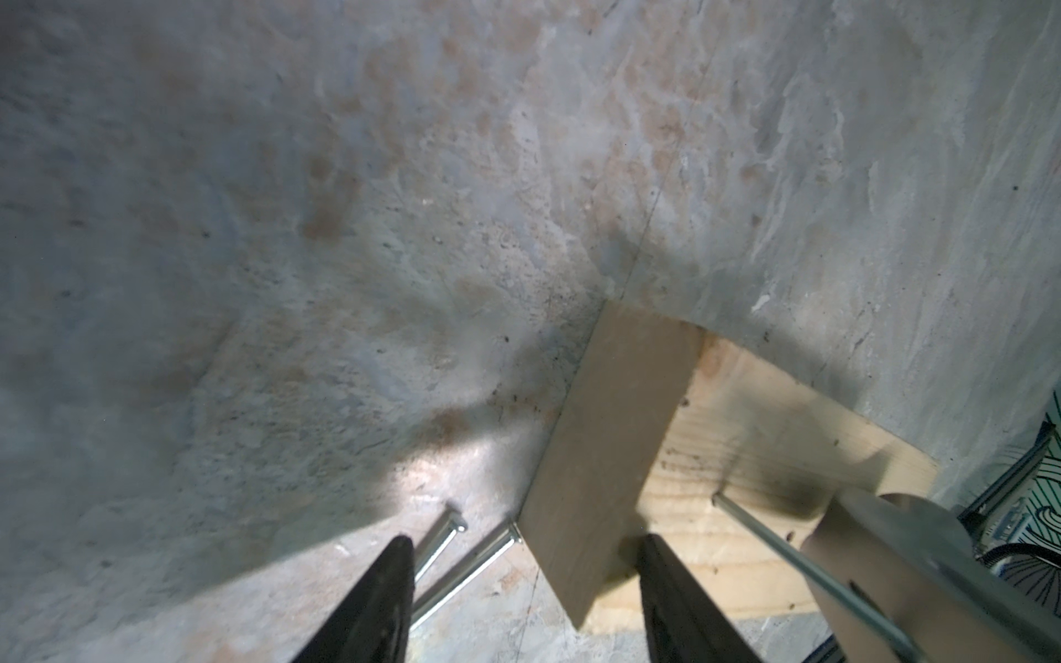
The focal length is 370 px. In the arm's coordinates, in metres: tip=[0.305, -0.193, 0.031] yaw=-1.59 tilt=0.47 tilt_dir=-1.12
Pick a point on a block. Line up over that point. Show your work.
Block: at (730, 436)
Going straight down, the gripper lands at: (491, 488)
Gap right in the picture: about 0.056 m
Gap up in the picture: about 0.023 m
Picture right, in the arm's axes = (cos(yaw), sin(yaw)) = (cos(-1.59), sin(-1.59)) = (-0.019, -1.000)
Picture up, in the arm's axes = (-sin(yaw), cos(yaw)) = (1.000, -0.019)
Move = gap right * picture right + gap up * picture up = 0.056 * (-0.019, -1.000) + 0.023 * (1.000, -0.019) = (0.022, -0.056) m
Goal = tip + move = (0.305, -0.193) + (0.022, -0.056) = (0.327, -0.249) m
Length of the move = sqrt(0.022^2 + (-0.056)^2) = 0.060 m
Already lined up (within 0.02 m)? 0.060 >= 0.02, so no
